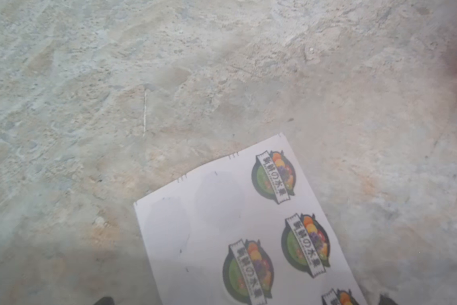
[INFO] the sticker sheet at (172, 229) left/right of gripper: left
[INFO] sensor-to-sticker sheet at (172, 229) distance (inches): 4.4
